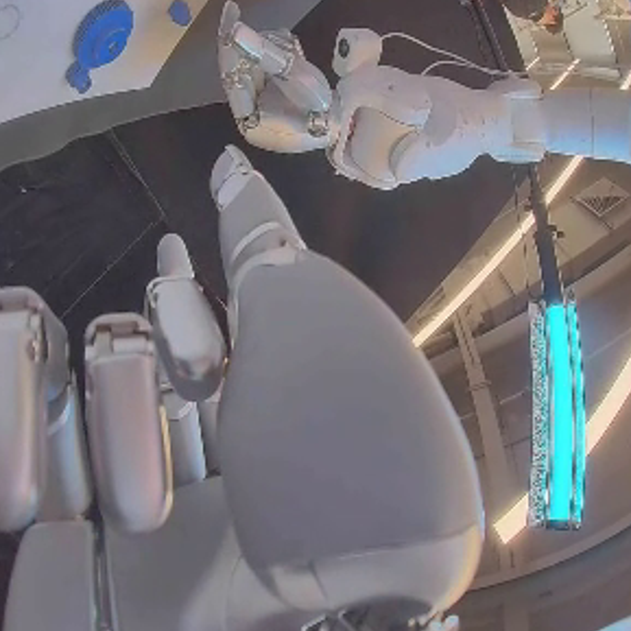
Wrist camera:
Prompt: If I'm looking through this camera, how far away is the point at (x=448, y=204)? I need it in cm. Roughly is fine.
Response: 121 centimetres.

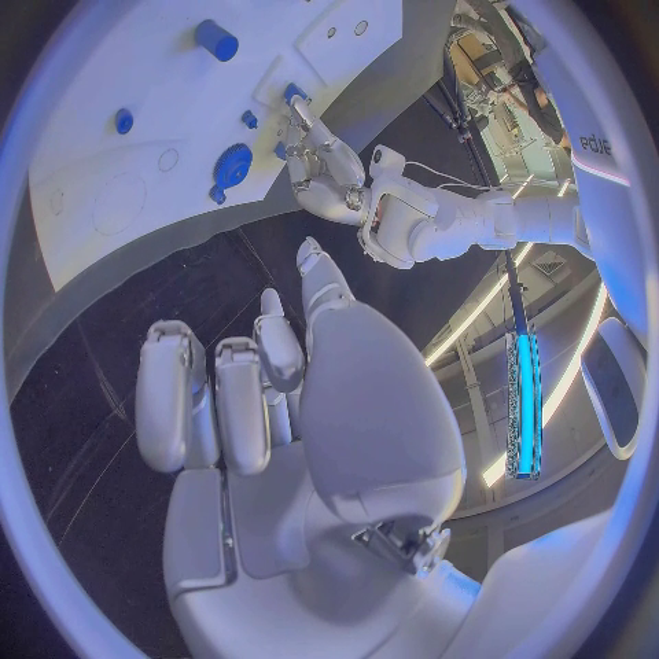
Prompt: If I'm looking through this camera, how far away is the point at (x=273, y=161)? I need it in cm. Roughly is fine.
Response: 28 centimetres.

